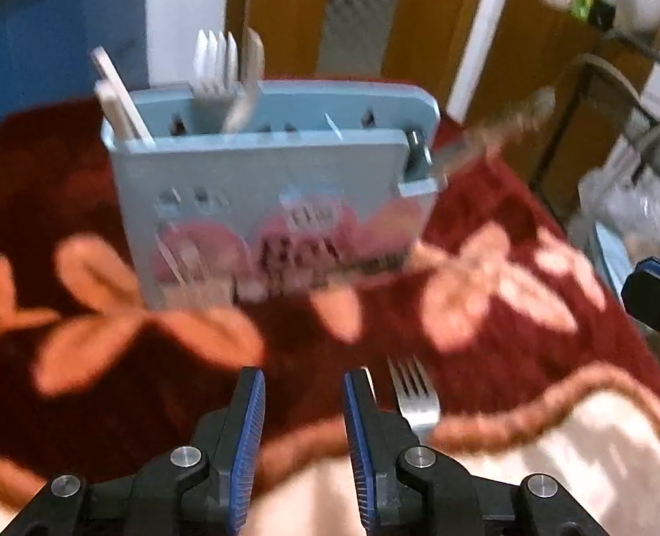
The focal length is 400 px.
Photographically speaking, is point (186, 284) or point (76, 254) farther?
point (76, 254)

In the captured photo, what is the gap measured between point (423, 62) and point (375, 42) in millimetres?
210

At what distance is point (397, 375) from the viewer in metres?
0.222

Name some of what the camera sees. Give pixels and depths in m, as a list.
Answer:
- red floral cloth (69, 195): 0.278 m

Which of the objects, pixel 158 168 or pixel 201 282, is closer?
pixel 158 168

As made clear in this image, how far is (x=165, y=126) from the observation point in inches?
8.09

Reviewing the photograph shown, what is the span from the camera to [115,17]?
91.6 cm

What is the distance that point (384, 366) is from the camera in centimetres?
22.9

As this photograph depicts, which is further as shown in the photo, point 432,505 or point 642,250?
point 642,250

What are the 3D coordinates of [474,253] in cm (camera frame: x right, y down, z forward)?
(12.4, -1.2, 33.2)

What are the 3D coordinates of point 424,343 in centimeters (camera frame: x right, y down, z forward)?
(5.9, 4.7, 24.5)

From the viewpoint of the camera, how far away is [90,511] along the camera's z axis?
57 millimetres

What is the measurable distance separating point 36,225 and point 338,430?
0.869 feet

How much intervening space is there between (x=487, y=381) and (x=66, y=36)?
1.077m

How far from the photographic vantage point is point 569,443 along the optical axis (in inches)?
8.18

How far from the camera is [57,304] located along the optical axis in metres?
0.228

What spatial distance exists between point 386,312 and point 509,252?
14.4 centimetres

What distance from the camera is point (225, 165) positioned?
171 millimetres
